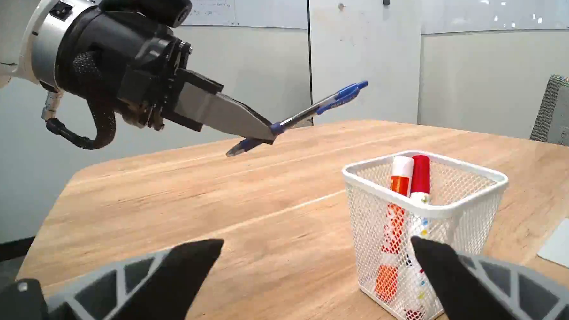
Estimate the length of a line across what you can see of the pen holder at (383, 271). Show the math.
Actual span ≈ 13.7 cm
Edges: (376, 302), (434, 153)
Span in the image = √((434 - 376)² + (302 - 153)²) = 160 px
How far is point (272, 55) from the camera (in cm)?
219.5
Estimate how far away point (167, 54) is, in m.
0.22
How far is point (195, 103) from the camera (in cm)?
22.9
